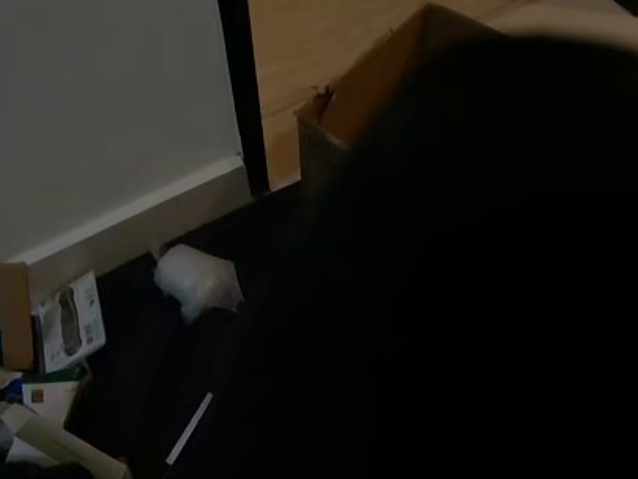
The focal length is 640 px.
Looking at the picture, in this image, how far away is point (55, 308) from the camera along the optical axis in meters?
0.80

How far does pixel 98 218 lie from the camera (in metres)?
0.78

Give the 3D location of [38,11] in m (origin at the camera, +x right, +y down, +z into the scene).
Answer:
(-0.249, -0.201, 0.544)

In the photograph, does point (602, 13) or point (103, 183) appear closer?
point (103, 183)

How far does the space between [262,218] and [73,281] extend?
0.27 m

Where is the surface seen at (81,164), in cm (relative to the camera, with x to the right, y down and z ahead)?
(-27.2, -8.5, 70.4)

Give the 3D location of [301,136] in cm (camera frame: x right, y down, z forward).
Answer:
(-2.5, -12.9, 79.2)

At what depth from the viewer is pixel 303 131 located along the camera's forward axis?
0.78 meters

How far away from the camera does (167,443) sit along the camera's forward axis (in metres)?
0.70

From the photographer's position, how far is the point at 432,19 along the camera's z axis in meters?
0.93

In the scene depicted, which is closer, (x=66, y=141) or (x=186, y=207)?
(x=66, y=141)

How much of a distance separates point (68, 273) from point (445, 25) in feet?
2.07

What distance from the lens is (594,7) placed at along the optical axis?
4.369ft

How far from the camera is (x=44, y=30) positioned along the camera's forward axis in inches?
22.08

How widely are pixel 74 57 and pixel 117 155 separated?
5.83 inches

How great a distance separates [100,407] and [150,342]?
9.6 centimetres

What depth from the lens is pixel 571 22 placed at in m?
1.30

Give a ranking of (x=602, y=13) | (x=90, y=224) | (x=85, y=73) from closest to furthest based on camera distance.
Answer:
(x=85, y=73), (x=90, y=224), (x=602, y=13)

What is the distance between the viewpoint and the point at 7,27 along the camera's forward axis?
1.768 feet

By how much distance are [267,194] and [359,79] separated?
0.21 metres

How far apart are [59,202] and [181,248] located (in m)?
0.16

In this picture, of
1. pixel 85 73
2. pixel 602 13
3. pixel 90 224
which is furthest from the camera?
pixel 602 13
